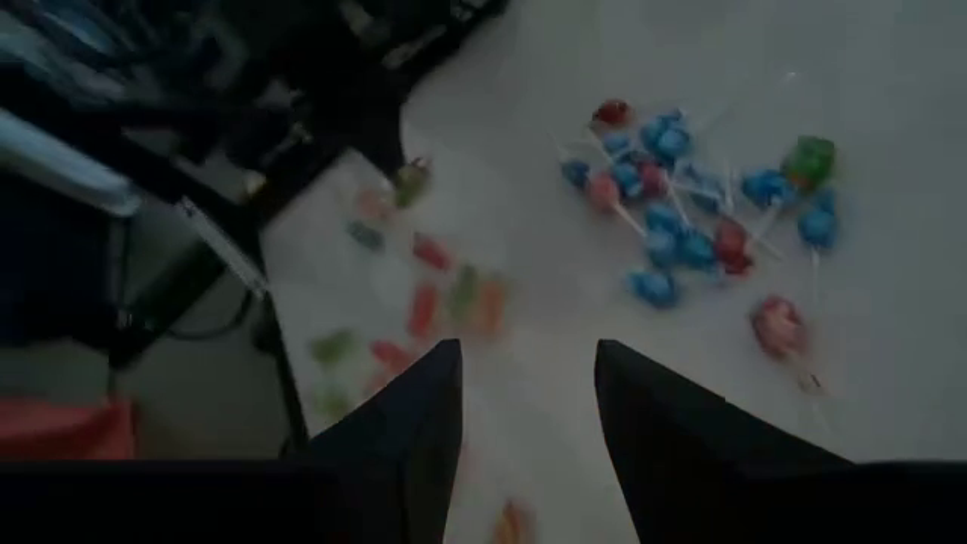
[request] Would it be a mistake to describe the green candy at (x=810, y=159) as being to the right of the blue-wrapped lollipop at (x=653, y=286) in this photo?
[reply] no
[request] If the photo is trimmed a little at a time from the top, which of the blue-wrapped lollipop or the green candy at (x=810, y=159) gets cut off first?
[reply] the green candy
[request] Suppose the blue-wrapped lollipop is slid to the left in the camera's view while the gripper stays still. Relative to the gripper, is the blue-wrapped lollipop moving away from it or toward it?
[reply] toward it
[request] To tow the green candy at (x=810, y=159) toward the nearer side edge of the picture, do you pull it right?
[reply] yes
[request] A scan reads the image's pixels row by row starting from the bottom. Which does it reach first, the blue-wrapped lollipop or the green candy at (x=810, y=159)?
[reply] the blue-wrapped lollipop
